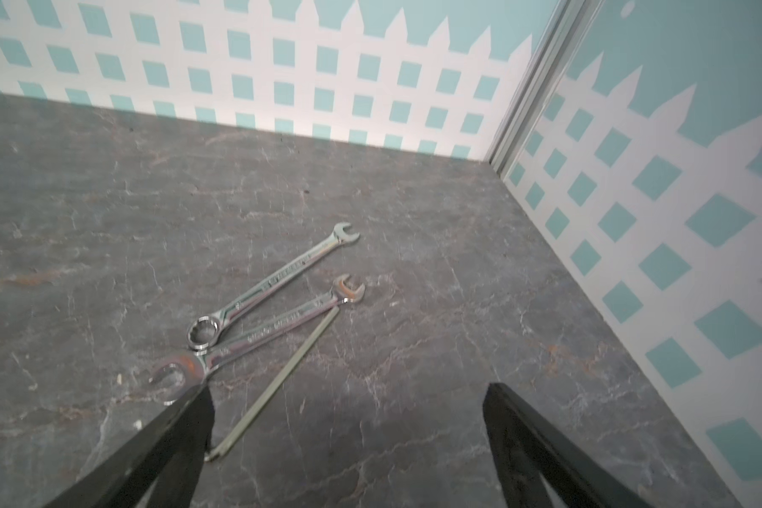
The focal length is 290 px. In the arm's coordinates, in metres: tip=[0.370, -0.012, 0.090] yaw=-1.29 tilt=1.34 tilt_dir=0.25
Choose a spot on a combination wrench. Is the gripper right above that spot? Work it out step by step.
Combination wrench: pixel (196, 365)
Where the gripper would land: (324, 476)
Gap right in the image ≈ -0.081 m
Gap up in the image ≈ 0.047 m
Image right, in the arm's axes = (cos(yaw), sin(yaw)) = (cos(-1.29), sin(-1.29)) = (0.277, -0.961)
Image up, in the arm's axes = (-sin(yaw), cos(yaw)) = (0.961, 0.277)
Move = gap right × image right + gap up × image up = -0.081 × (0.277, -0.961) + 0.047 × (0.961, 0.277) = (0.023, 0.091) m
Goal = tip + move = (0.370, -0.012) + (0.023, 0.091) = (0.393, 0.079) m
Length of the move = √(0.023² + 0.091²) = 0.094 m
Lined up (within 0.02 m)? 0.094 ≥ 0.02, so no
